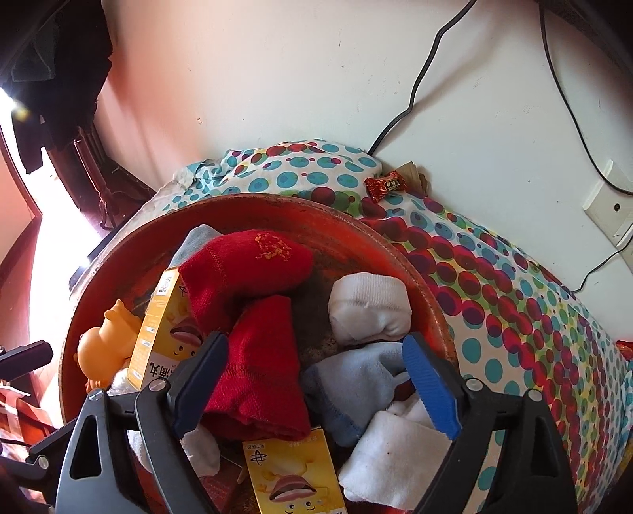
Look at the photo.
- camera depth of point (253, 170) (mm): 295
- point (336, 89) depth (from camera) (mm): 266
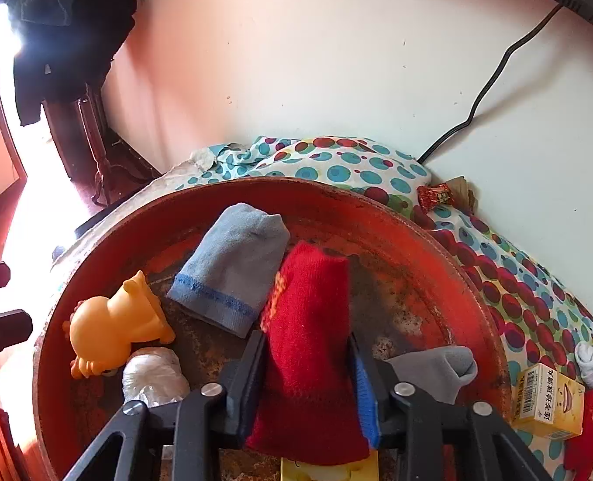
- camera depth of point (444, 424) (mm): 56
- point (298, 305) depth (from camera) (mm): 102
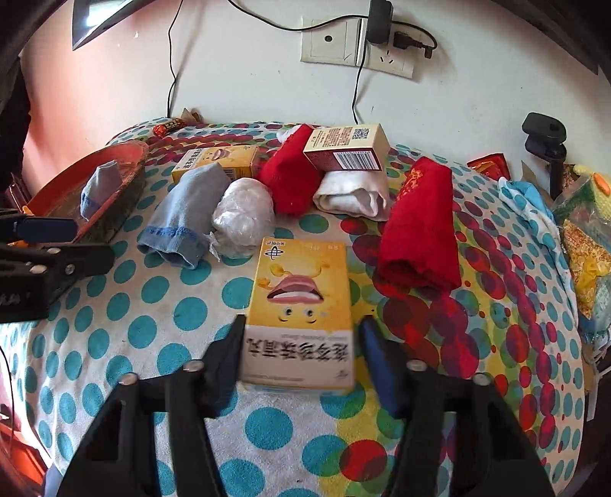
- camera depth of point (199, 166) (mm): 190
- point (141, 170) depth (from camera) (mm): 205
